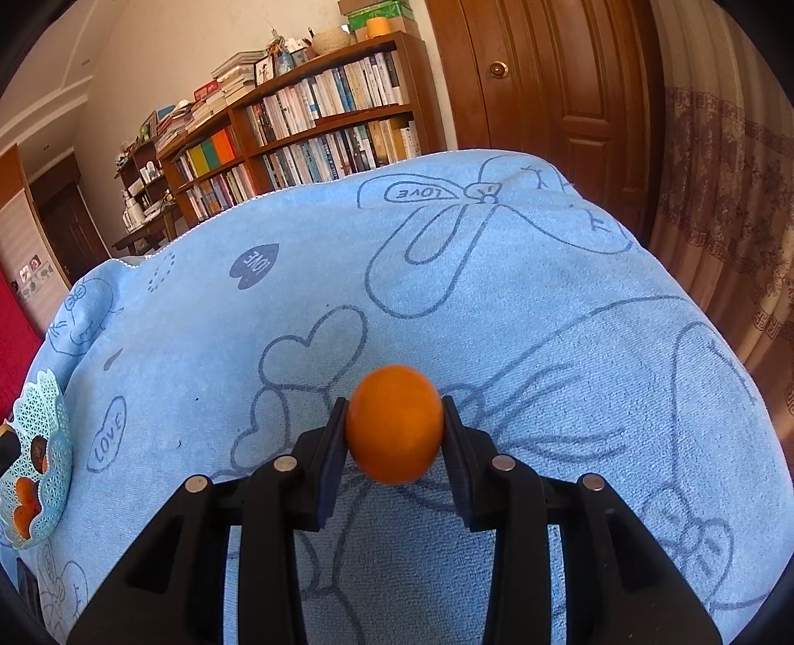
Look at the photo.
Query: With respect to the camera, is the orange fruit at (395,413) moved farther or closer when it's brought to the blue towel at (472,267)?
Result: farther
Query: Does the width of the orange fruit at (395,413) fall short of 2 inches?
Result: yes
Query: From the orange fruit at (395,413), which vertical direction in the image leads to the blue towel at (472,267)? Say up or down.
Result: up
